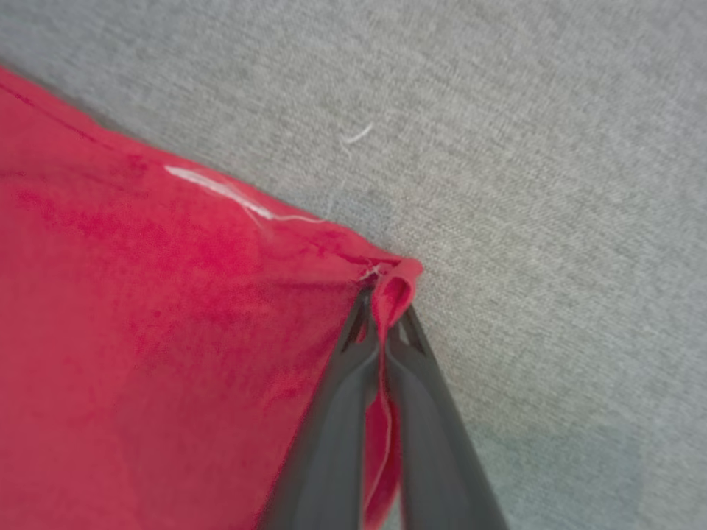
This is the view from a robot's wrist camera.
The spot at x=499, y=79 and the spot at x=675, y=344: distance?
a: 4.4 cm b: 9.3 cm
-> b: 9.3 cm
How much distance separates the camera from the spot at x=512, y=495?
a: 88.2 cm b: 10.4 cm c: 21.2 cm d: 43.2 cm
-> b: 10.4 cm
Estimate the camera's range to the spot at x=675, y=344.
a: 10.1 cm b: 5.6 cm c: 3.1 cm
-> a: 10.1 cm
